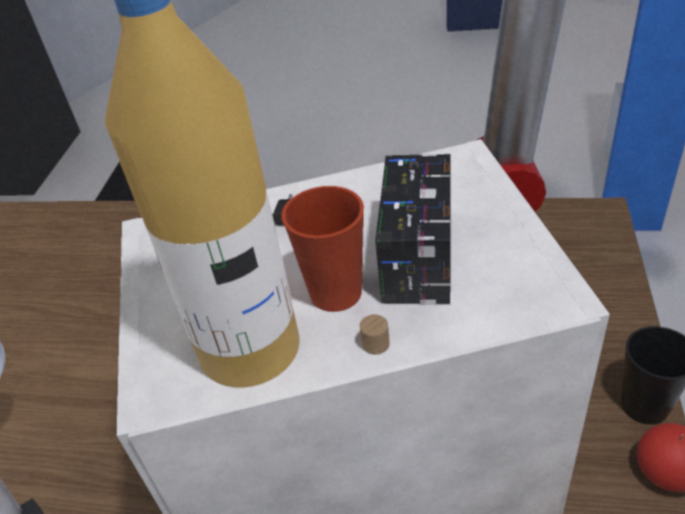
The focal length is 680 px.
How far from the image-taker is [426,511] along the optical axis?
702 millimetres

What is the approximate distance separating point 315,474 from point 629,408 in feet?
1.53

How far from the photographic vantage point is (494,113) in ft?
2.99

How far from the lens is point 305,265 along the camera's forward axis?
0.55 m

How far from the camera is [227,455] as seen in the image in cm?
56.1

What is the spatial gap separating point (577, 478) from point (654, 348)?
190mm

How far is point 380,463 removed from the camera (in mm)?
622

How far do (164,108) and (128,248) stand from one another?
13.27 inches

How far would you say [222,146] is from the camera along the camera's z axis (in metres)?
0.40

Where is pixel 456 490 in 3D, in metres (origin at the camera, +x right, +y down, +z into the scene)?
(0.114, 0.234, 0.686)

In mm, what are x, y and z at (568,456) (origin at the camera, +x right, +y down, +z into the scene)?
(226, 200, 691)

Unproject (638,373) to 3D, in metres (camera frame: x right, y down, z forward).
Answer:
(0.347, 0.137, 0.812)

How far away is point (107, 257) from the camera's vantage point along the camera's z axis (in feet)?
4.04

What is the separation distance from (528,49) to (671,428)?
47.4cm

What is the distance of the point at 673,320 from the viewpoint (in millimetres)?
1902

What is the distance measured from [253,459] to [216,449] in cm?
3.7

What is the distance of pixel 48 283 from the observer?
3.922ft
